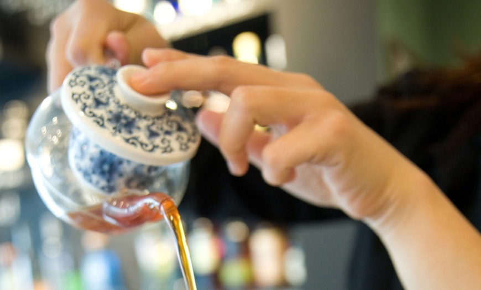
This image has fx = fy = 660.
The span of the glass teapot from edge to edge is 9.3cm.
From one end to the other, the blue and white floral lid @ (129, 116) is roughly 8.0cm.
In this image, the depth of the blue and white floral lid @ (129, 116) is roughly 35.4cm.
